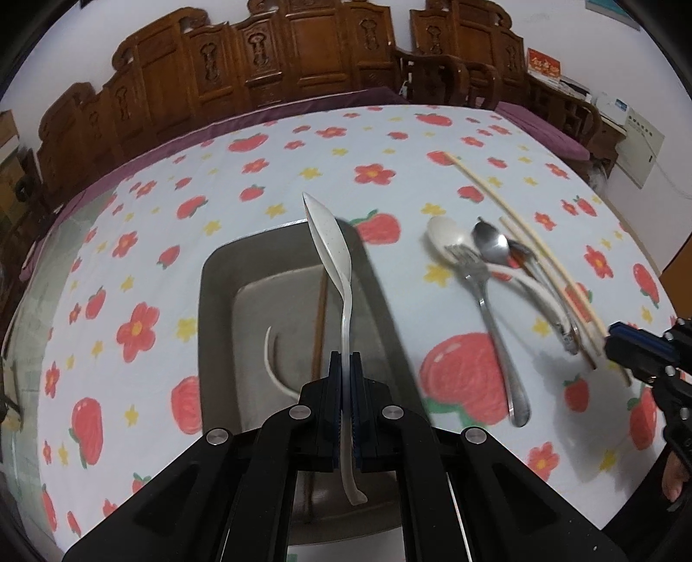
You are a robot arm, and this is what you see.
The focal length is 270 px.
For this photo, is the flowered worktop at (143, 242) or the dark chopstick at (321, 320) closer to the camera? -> The dark chopstick is closer to the camera.
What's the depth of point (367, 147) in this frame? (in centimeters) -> Approximately 37.2 centimeters.
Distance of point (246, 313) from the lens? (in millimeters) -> The depth is 218 millimeters.
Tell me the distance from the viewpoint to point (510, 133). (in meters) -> 0.434 meters from the camera.
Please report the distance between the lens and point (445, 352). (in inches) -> It's 7.5 inches away.
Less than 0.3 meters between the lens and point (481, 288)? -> Yes
